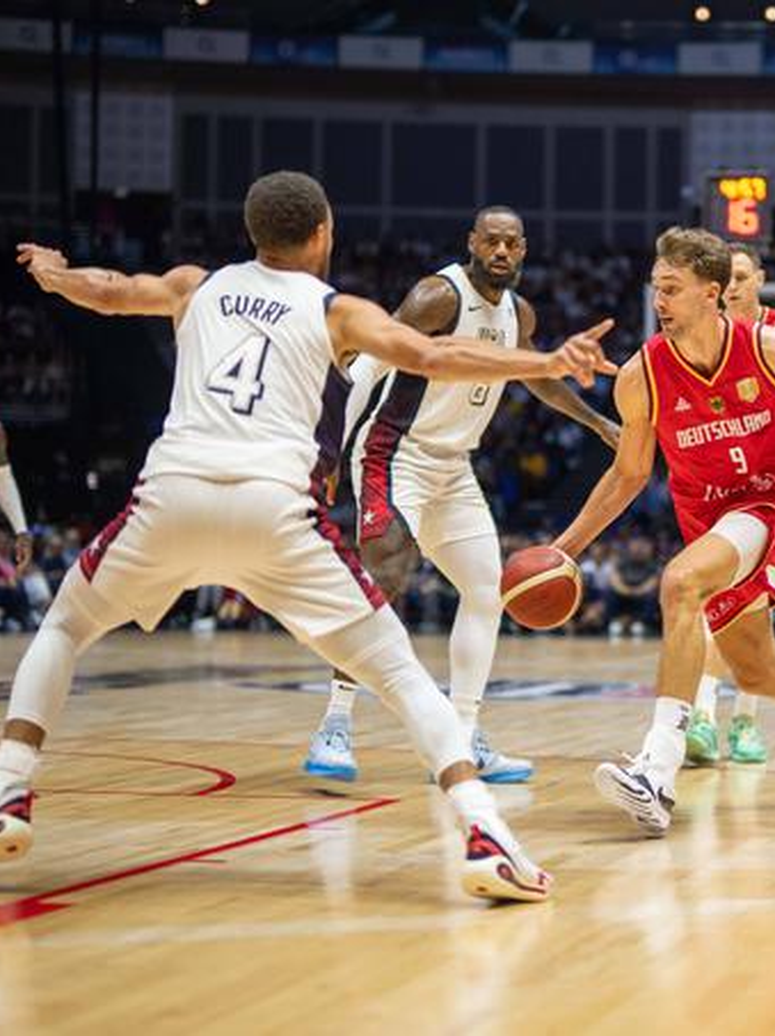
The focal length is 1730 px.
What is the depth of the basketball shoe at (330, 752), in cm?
682.8
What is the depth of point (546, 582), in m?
6.004
